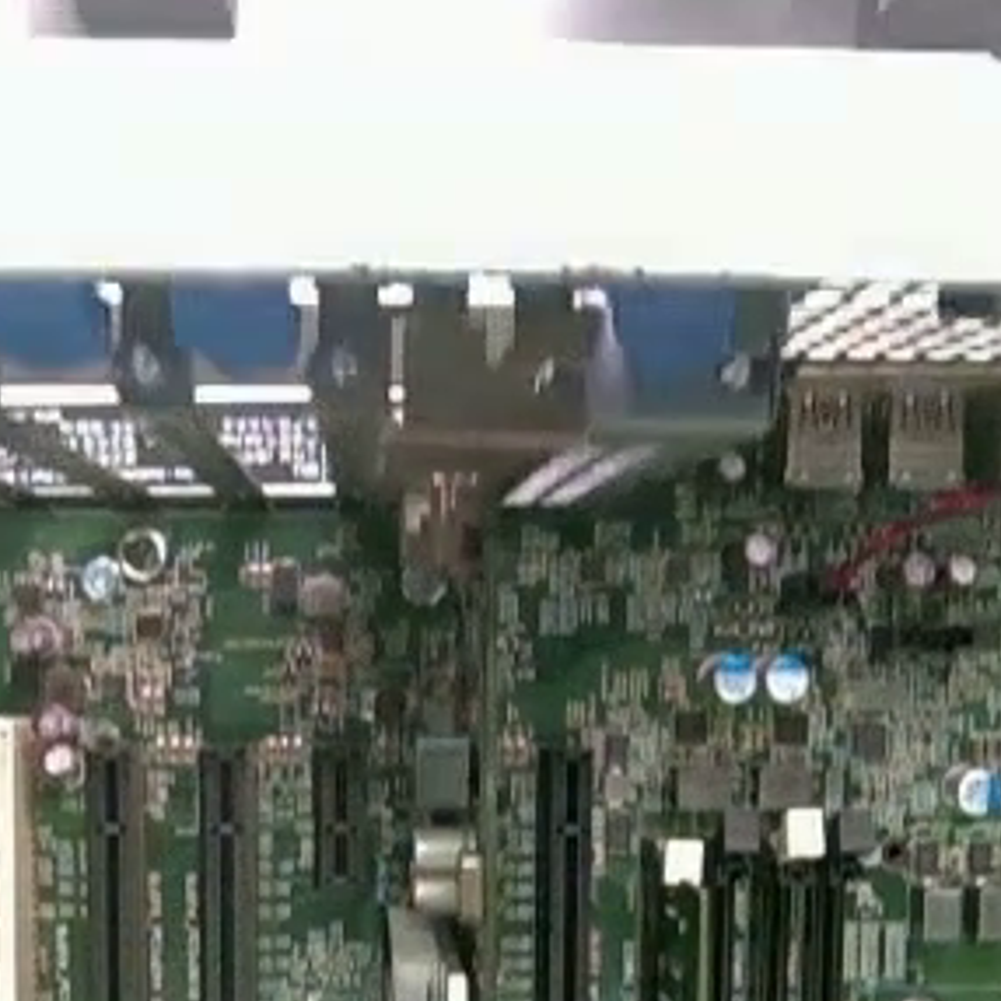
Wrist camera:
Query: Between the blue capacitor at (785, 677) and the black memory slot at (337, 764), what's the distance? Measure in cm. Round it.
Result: Looks like 8 cm.
